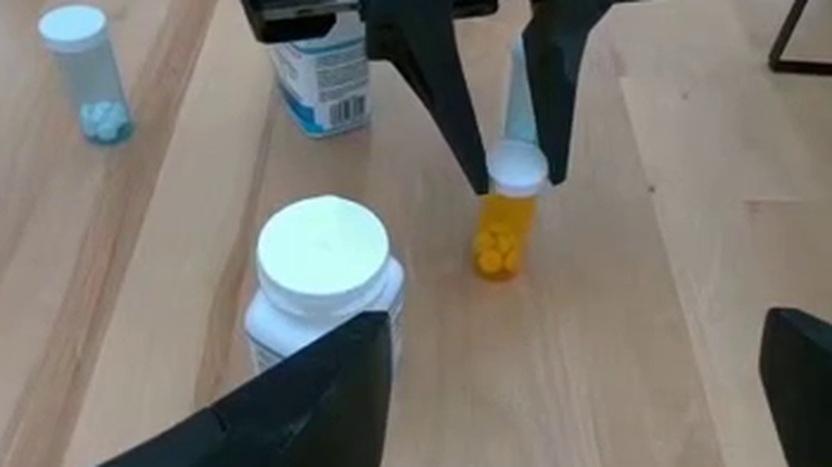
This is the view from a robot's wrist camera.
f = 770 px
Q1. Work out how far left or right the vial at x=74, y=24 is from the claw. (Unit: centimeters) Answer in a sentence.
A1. The left/right displacement of the vial at x=74, y=24 relative to the tool tip is 19.4 cm to the left.

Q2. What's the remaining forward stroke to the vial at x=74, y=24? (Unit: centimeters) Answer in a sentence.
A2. The approach depth from the fingertips to the vial at x=74, y=24 is about 23.6 cm.

